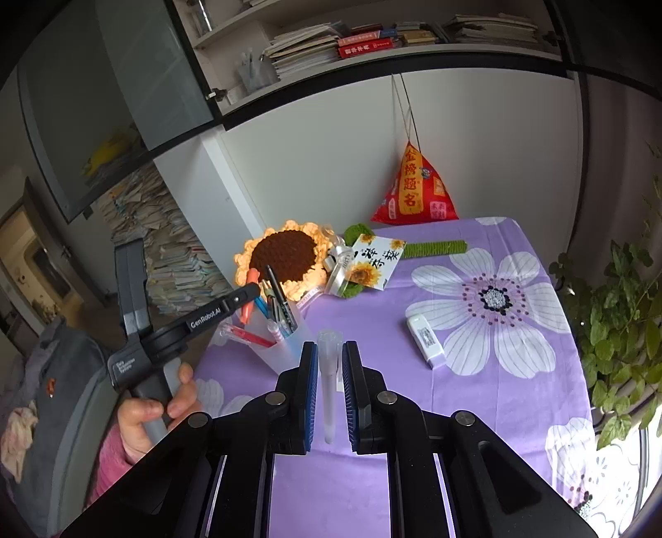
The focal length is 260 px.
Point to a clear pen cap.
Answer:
(329, 373)

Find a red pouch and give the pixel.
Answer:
(414, 190)

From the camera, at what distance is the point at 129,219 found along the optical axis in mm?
977

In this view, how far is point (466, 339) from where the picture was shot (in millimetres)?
287

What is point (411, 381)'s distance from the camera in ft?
0.91

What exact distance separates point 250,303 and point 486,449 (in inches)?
10.06

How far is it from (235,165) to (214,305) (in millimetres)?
648

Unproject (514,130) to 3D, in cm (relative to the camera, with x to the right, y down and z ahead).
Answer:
(47.8, -39.3, 43.7)

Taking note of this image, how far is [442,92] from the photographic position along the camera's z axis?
17.16 inches

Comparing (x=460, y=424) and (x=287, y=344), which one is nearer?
(x=460, y=424)

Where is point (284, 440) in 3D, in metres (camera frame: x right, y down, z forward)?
(-0.013, 0.047, 0.065)

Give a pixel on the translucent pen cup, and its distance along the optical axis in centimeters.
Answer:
[286,348], 26.7 centimeters

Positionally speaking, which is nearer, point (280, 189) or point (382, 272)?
point (382, 272)

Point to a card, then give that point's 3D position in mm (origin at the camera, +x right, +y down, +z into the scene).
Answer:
[375, 265], at (75, -28, 405)

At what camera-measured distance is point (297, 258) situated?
1.423 feet

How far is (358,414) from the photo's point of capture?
0.236ft

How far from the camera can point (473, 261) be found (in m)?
0.37

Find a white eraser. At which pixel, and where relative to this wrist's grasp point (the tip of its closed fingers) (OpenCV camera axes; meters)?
(426, 339), offset (0.119, 0.034, 0.162)

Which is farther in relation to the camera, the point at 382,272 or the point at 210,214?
the point at 210,214

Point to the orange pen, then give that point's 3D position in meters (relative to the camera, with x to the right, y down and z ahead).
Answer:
(246, 314), at (-0.087, 0.034, 0.259)

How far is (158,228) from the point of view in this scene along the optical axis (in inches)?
38.40

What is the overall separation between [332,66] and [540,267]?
0.62m

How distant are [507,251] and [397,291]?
21.4 cm
